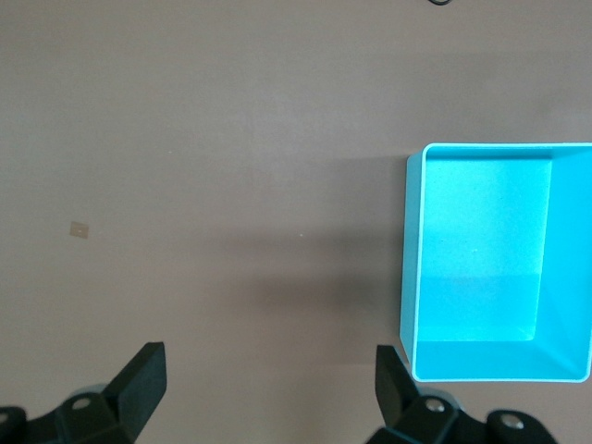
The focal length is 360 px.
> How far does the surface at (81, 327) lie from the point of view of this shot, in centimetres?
~59.1 centimetres
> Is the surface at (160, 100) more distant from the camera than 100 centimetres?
nope
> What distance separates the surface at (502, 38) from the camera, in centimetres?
~51.3 centimetres
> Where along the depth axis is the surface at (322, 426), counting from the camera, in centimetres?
~60.9 centimetres
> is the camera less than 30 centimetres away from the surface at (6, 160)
nope
